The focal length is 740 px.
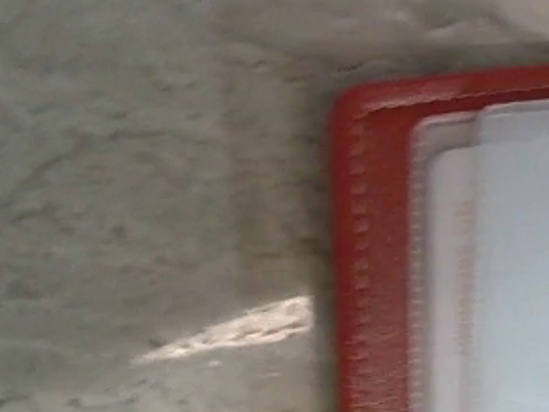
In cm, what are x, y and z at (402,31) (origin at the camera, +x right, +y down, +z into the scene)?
(1.9, -2.6, 10.9)

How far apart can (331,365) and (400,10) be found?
58 mm

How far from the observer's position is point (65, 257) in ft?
0.354

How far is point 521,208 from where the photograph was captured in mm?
115

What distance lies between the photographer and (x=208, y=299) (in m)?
0.115

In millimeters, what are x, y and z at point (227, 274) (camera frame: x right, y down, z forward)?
(-7, 10, 114)

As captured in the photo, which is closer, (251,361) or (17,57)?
(17,57)

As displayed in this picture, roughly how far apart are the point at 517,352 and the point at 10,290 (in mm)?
80

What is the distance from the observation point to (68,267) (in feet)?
0.356

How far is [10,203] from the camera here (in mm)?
104

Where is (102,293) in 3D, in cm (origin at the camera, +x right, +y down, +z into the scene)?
(-2.4, 1.2, 11.1)

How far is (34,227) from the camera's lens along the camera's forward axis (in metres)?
0.106

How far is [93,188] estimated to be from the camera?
0.106 m

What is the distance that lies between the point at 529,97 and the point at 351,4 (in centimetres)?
3.1

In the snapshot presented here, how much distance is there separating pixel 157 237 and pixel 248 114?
22 millimetres

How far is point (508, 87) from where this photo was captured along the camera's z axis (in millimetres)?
110

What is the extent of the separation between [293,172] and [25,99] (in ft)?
0.123

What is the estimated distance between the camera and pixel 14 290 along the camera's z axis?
10.8cm

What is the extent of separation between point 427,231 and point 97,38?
5.4 centimetres
